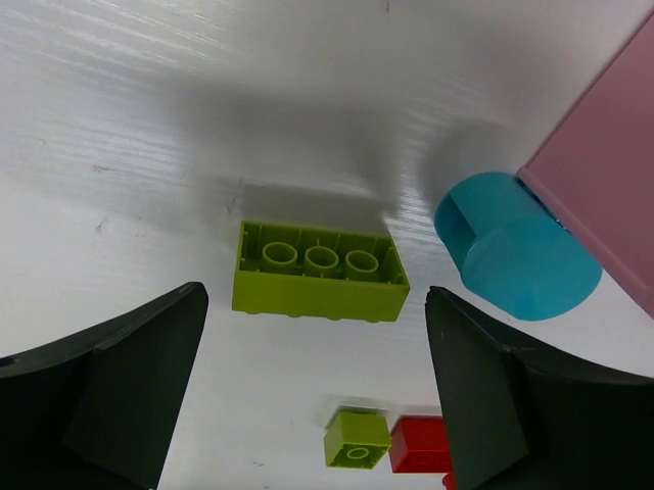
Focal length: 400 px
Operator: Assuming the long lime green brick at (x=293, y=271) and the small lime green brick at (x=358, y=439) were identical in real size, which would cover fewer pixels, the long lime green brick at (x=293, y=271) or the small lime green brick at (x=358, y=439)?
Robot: the small lime green brick
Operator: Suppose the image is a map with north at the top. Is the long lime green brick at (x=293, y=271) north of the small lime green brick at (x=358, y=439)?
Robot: yes
